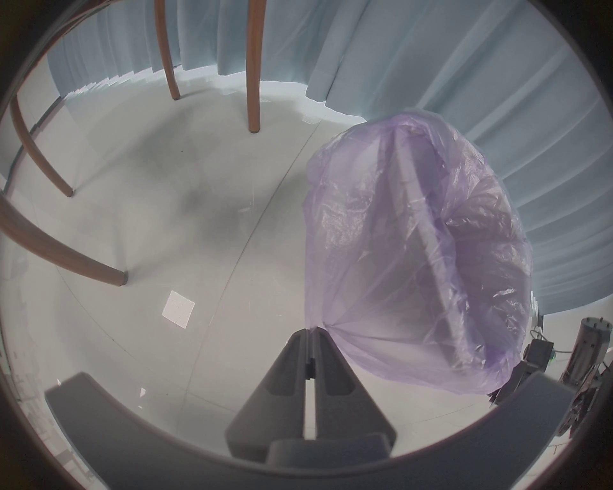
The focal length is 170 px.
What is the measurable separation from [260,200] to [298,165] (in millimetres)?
125

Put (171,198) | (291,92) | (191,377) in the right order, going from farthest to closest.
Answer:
(291,92) > (171,198) > (191,377)

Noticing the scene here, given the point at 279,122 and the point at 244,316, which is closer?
the point at 244,316

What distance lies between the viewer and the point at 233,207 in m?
0.284

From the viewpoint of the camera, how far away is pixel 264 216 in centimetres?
29.4

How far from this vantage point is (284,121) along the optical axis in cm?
38.0

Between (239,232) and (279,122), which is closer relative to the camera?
(239,232)

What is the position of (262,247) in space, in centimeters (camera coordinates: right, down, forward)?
(-7.4, 0.4, 27.9)

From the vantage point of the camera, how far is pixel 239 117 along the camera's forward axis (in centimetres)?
35.1

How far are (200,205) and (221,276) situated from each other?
0.138 m

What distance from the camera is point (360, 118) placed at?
0.448m

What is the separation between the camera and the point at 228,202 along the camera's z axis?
285mm

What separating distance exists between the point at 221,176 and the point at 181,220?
0.115 meters

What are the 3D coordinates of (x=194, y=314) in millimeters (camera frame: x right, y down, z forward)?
(-179, 111, 221)

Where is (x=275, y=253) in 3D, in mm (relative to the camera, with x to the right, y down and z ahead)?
(-53, 14, 281)

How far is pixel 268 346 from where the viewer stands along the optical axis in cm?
23.5

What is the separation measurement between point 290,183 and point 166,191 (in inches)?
10.06

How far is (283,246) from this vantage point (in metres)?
0.288

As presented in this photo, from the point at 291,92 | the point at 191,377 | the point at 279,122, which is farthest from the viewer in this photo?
the point at 291,92

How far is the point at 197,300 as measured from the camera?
22.9 centimetres

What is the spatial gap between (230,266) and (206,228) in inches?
3.23

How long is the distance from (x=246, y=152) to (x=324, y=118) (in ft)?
0.919

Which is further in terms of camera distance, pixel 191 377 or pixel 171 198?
pixel 171 198
